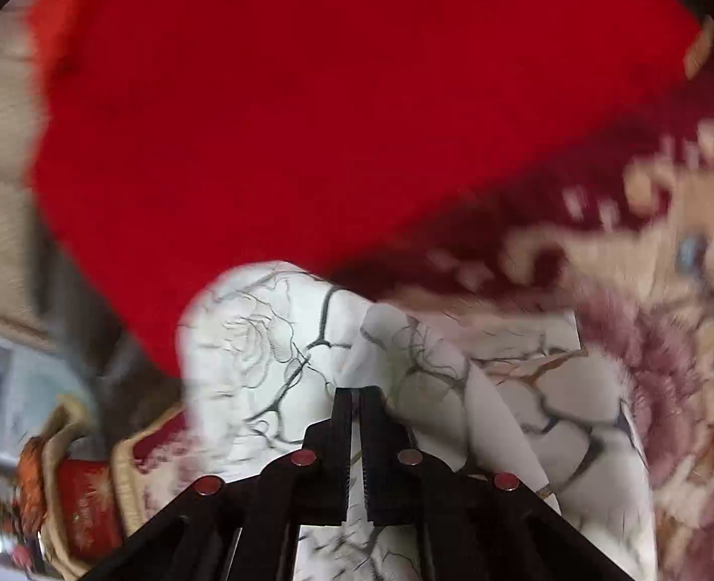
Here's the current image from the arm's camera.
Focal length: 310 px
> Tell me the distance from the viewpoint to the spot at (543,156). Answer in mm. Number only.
190
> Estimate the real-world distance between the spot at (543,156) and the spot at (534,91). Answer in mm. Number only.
58
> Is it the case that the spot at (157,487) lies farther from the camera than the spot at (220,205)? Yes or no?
Yes.
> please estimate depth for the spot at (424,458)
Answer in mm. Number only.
72
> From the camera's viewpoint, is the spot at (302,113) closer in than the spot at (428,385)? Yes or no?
No.
